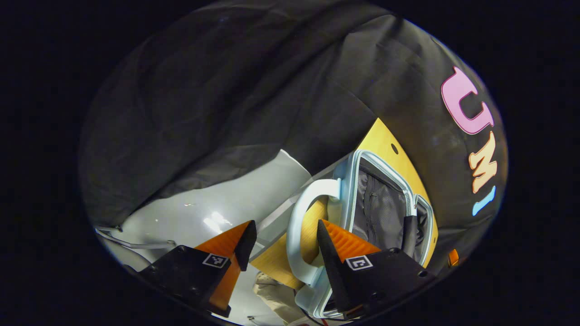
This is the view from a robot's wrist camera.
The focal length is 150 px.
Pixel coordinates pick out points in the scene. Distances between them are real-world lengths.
From point (292, 168) to point (235, 194) it is 19.1 inches.
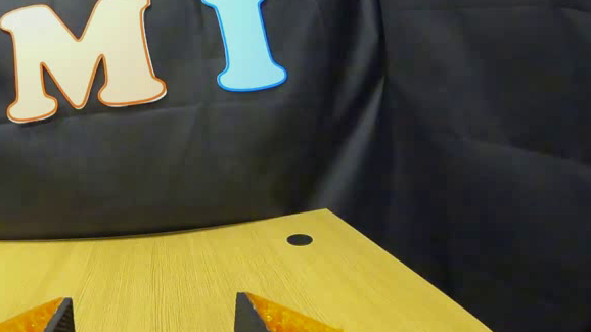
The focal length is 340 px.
From point (51, 191) to point (396, 146) it is 36.5 inches.
